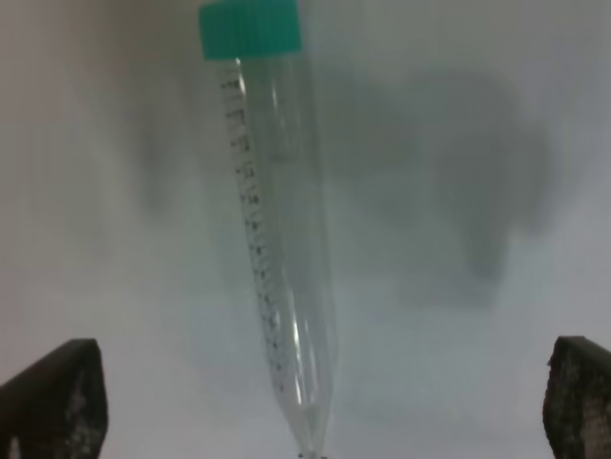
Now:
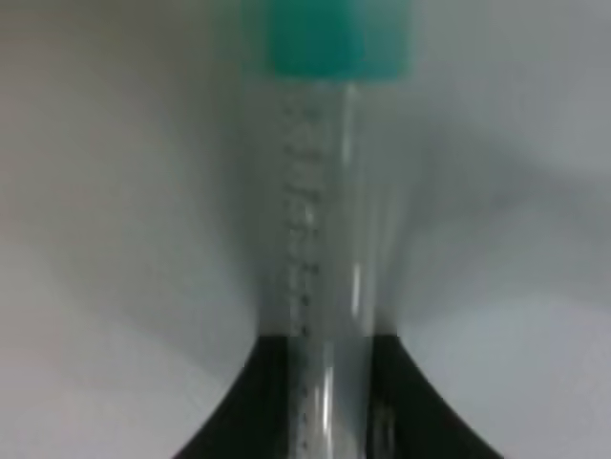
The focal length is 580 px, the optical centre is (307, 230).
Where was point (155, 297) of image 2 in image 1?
[174, 235]
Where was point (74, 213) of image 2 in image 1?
[115, 168]
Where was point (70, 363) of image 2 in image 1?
[111, 290]
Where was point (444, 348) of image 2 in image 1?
[401, 274]
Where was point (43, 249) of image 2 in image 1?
[92, 197]
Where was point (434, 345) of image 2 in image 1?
[393, 271]
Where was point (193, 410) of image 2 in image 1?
[206, 330]
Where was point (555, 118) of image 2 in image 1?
[469, 83]
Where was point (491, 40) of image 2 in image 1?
[415, 26]
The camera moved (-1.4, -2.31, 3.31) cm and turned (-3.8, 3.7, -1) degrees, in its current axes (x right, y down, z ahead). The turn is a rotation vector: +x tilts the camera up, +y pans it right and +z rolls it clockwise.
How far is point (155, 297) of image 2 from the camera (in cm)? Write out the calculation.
Same point in image 1: (174, 235)
Lens distortion: small
Corrected for the turn = (174, 235) rotated by (3.8, -3.7, 1) degrees = (134, 194)
Parallax in y = 194 - 297 = -103 px
Pixels from centre = 194 - 230 = -36 px
Depth = (focal length * move down - pixels from centre * move ahead) / parallax = (580 * (-2.31) - (-36) * 3.31) / (-103) = (-1339.8 - (-119.16)) / (-103) = -1220.64 / (-103) = 11.9 cm
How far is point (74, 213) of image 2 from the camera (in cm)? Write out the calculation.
Same point in image 1: (115, 168)
Lens distortion: small
Corrected for the turn = (115, 168) rotated by (3.8, -3.7, 1) degrees = (72, 123)
Parallax in y = 123 - 213 = -90 px
Pixels from centre = 123 - 230 = -107 px
Depth = (focal length * move down - pixels from centre * move ahead) / parallax = (580 * (-2.31) - (-107) * 3.31) / (-90) = (-1339.8 - (-354.17)) / (-90) = -985.63 / (-90) = 11.0 cm
